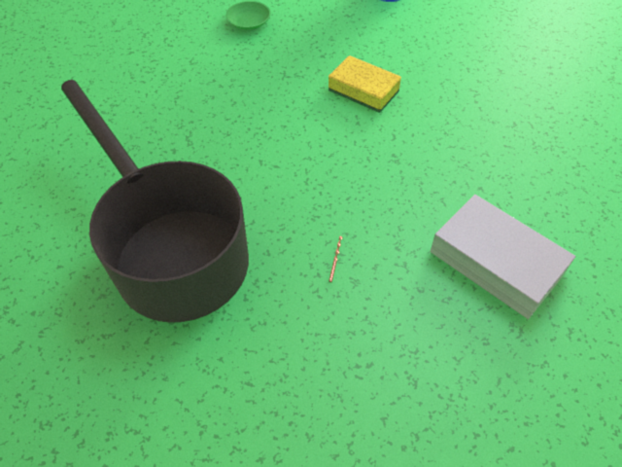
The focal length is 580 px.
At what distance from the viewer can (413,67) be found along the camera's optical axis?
0.943m

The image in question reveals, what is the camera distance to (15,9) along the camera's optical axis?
1052 mm

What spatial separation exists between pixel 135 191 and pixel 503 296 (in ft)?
1.500

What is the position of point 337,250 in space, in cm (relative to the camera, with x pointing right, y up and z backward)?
(3.4, -2.1, -72.6)

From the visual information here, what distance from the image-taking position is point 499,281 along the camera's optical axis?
2.182 ft

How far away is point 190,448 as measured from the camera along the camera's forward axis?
0.588m

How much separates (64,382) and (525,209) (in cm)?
60.2

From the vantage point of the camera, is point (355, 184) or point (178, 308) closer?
point (178, 308)

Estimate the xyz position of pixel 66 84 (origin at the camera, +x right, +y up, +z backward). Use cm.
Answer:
(-31.1, 19.0, -73.5)

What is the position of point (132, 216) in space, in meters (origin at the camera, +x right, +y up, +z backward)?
(-0.223, 0.021, -0.724)

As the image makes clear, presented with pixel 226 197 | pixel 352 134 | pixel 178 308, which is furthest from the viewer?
pixel 352 134

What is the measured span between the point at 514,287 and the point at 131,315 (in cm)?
44.2

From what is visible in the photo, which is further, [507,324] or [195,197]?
[195,197]

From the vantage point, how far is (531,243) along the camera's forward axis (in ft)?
2.252

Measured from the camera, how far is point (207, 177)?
2.303 feet

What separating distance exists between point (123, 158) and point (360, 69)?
1.303ft

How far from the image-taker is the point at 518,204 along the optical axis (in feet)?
2.531

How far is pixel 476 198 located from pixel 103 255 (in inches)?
17.94

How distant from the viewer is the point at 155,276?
705mm

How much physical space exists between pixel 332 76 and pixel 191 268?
0.378 m

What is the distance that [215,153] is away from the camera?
2.733 ft

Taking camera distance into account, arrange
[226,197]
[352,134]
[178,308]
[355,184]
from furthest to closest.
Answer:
[352,134] → [355,184] → [226,197] → [178,308]
